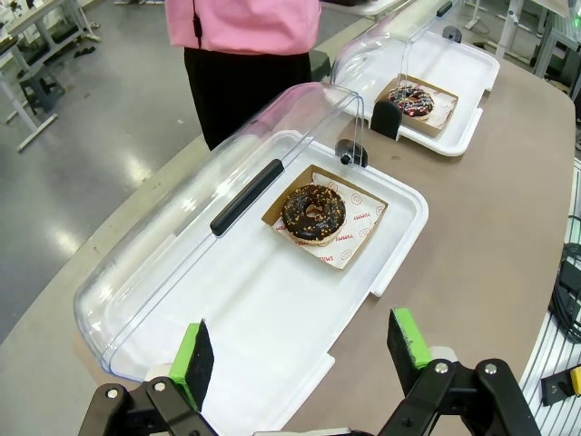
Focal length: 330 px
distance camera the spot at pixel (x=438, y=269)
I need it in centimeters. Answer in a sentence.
Along the camera's viewing axis, the spot at pixel (x=438, y=269) is 44.5 centimeters out.
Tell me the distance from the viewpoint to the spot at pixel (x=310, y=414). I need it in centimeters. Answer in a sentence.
The distance from the camera to the spot at pixel (x=310, y=414) is 36.3 centimeters.
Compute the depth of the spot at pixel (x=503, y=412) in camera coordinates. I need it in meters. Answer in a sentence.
The range from the camera to the spot at pixel (x=503, y=412) is 0.065 meters.
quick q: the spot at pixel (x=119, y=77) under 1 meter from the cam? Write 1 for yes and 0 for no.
0
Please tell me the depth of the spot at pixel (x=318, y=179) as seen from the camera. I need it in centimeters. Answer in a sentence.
Measured from the camera, the spot at pixel (x=318, y=179) is 51.9 centimeters away.
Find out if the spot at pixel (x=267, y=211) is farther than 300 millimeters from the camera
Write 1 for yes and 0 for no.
1
